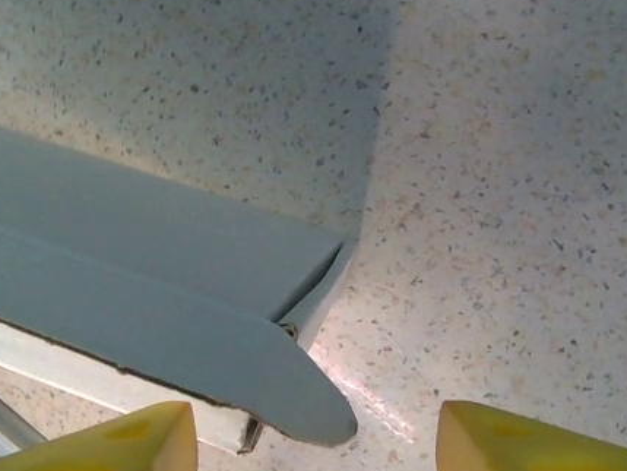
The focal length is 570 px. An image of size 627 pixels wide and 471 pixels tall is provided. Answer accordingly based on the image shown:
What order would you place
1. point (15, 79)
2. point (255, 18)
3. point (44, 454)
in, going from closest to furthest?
1. point (44, 454)
2. point (255, 18)
3. point (15, 79)

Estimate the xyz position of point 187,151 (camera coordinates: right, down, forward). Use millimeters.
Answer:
(-54, -36, 245)

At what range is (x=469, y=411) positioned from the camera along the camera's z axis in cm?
8.5

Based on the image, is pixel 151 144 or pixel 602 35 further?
pixel 151 144

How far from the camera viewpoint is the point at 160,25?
0.24 m

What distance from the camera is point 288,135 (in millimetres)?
234

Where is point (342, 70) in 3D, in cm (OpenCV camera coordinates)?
(1.1, -6.5, 22.4)

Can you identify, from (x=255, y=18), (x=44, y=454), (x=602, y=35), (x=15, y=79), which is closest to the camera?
(x=44, y=454)

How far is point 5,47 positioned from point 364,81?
169mm

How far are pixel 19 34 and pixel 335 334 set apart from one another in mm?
196

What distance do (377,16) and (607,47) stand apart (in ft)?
0.27

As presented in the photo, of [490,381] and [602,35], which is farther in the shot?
[490,381]

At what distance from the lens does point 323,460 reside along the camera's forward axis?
0.25 m

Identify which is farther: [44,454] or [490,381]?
[490,381]

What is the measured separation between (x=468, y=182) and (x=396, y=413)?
100 mm

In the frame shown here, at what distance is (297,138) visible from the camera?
0.764 feet

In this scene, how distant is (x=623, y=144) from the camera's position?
0.20 meters

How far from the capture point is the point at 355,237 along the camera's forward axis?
0.23 m

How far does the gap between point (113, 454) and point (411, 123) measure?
17.6 centimetres

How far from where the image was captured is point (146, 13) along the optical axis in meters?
0.24

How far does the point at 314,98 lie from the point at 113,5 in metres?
0.10

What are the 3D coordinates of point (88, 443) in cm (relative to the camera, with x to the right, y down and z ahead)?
(-3.0, 2.7, 7.6)

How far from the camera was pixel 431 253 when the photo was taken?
227 mm
